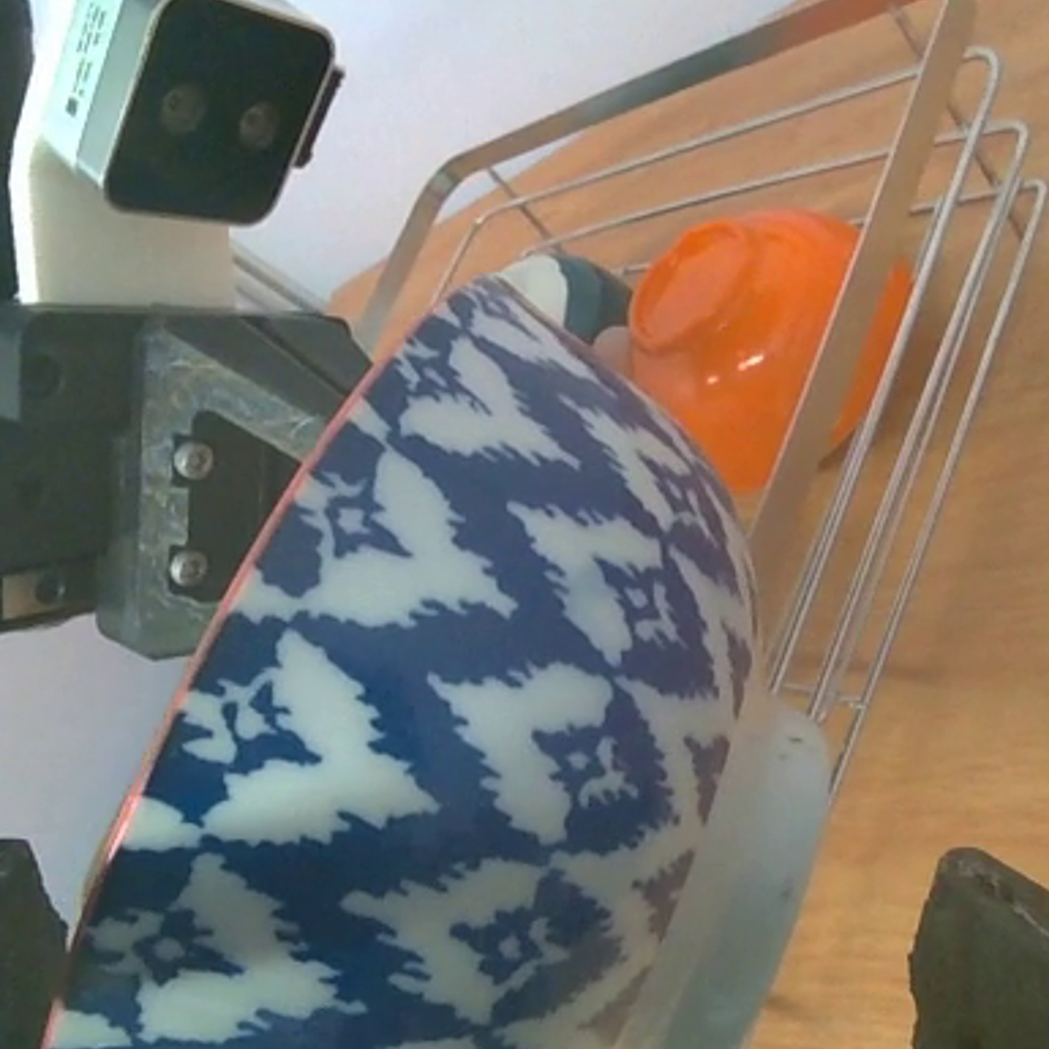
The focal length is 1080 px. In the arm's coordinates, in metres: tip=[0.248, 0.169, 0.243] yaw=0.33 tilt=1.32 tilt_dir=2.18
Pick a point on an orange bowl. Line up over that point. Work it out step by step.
Orange bowl: at (728, 314)
Spot straight below the gripper: (489, 905)
Offset right in the picture ≈ -0.040 m, after correcting for the viewing angle (in raw pixels, the point is right of the landing spot)
Offset up in the picture ≈ 0.269 m
Picture right, in the arm's axes = (cos(yaw), sin(yaw)) = (cos(0.33), sin(0.33)) = (0.946, 0.324)
Picture up, in the arm's axes = (-sin(yaw), cos(yaw)) = (-0.324, 0.946)
Move = offset right · picture right + offset up · picture up = -0.040 · (0.946, 0.324) + 0.269 · (-0.324, 0.946) = (-0.125, 0.242) m
New position = tip + move = (0.248, 0.169) + (-0.125, 0.242) = (0.123, 0.411) m
Distance to move = √((-0.125)² + 0.242²) = 0.272 m
Lined up already (within 0.02 m)? 0.272 ≥ 0.02, so no
